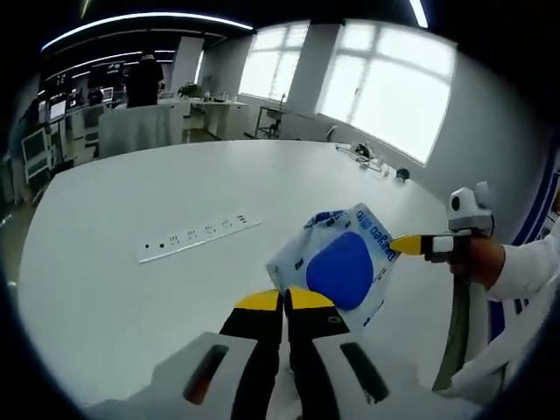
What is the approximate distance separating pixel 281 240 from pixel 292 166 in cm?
46.0

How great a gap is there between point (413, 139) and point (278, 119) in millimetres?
1964

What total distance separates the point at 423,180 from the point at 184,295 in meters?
2.305

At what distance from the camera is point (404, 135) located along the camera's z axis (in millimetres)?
1742

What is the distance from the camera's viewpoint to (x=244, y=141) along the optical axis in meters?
0.946

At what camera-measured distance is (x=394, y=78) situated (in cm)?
155.2

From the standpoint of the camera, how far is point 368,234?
229mm

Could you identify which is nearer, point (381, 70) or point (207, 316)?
point (207, 316)

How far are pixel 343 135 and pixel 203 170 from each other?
7.189 feet

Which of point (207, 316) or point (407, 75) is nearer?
point (207, 316)

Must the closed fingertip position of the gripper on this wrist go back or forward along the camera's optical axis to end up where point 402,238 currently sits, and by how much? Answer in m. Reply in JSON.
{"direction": "forward", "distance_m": 0.092}

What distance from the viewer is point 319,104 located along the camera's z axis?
94.55 inches

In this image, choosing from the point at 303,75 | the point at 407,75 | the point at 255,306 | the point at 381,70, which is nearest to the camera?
the point at 255,306

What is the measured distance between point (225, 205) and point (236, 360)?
0.437 metres

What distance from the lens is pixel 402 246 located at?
8.27 inches

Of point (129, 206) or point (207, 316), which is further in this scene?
point (129, 206)

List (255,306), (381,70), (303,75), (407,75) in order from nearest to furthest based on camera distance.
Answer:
1. (255,306)
2. (407,75)
3. (381,70)
4. (303,75)

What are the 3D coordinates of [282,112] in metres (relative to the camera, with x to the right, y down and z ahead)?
(-0.044, -1.460, 2.551)

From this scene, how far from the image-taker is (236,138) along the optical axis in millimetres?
3196

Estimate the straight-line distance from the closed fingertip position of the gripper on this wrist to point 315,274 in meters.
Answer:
0.039

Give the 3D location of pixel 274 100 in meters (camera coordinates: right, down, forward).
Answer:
(-0.200, -2.014, 3.023)

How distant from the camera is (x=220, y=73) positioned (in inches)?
157.32

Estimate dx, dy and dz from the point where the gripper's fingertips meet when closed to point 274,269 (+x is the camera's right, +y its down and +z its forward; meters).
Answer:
(-0.005, -0.005, 0.007)

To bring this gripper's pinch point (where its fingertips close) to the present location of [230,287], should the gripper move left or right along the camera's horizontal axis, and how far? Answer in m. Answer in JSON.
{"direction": "left", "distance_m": 0.089}

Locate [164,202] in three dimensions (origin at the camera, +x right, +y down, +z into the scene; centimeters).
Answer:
(-30.6, -1.4, 39.9)

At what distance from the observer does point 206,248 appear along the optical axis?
0.332 m

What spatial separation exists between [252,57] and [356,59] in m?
2.568
